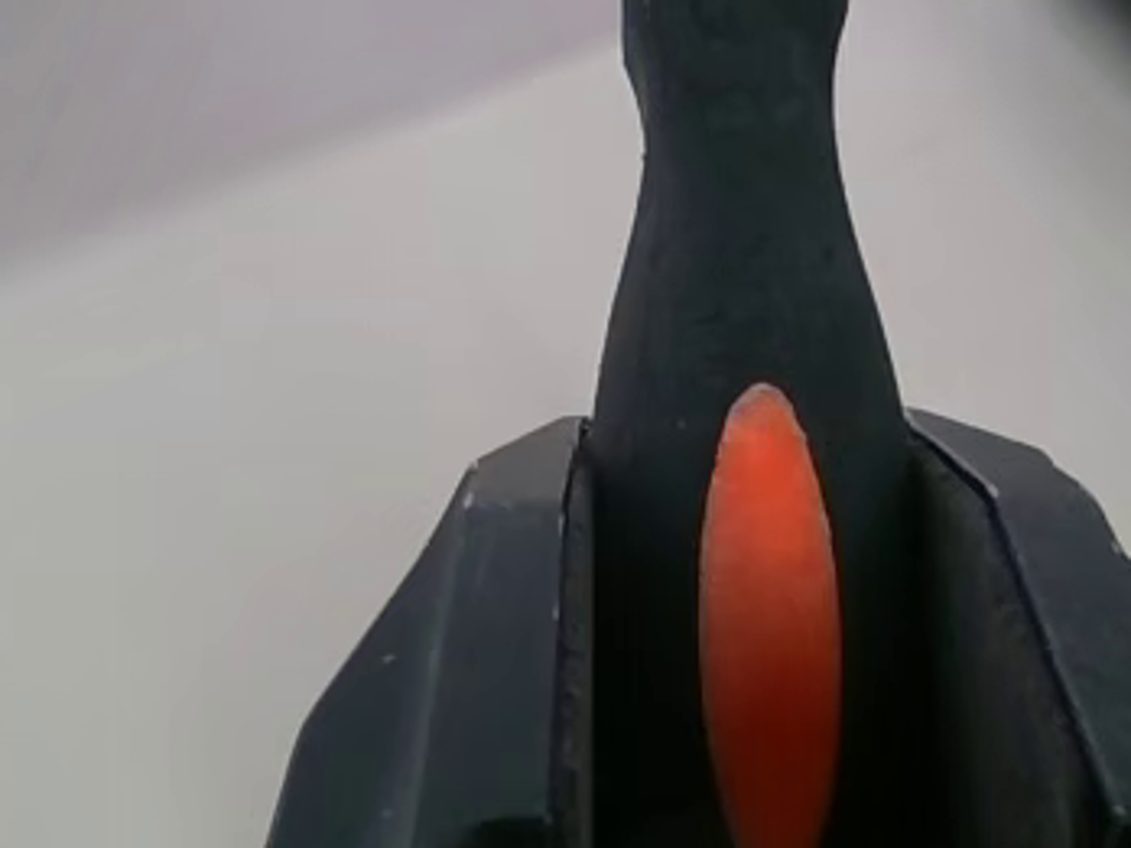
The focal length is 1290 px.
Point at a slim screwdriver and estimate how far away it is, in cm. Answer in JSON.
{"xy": [749, 550], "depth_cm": 7.7}
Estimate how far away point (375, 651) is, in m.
0.068
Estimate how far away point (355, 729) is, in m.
0.064
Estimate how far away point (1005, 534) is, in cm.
7.1
